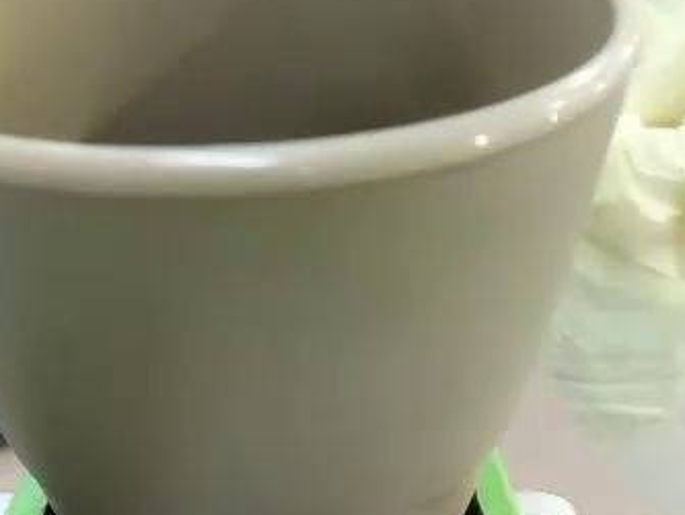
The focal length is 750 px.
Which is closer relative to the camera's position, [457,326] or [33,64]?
[457,326]

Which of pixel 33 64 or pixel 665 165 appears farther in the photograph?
pixel 665 165

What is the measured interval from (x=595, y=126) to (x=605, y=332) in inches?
28.47

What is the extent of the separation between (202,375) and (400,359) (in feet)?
0.059

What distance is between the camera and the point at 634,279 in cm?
68.8

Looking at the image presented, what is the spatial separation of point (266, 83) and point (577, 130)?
69 mm

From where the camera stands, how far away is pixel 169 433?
2.71 inches

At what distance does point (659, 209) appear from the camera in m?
0.621

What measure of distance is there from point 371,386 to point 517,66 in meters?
0.050

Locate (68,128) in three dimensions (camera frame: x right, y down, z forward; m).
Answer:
(-0.042, -0.020, 0.109)

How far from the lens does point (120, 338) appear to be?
6.1 centimetres

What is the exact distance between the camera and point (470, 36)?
101mm

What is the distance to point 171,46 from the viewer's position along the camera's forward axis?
114 mm

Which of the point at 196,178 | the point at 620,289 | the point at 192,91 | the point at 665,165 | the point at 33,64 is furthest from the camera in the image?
the point at 620,289

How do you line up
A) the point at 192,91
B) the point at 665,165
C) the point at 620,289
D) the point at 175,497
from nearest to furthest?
the point at 175,497, the point at 192,91, the point at 665,165, the point at 620,289

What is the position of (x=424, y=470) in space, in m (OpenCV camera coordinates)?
(0.010, 0.024, 0.083)

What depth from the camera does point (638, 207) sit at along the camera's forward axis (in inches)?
24.40

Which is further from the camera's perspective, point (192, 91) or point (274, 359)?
point (192, 91)

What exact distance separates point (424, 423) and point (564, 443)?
46.0 cm

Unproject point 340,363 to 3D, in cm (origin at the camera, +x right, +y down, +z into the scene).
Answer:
(0.0, 0.9, 6.5)

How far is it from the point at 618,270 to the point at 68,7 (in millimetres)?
668

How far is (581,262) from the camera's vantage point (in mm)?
708

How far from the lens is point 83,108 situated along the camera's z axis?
0.110 m
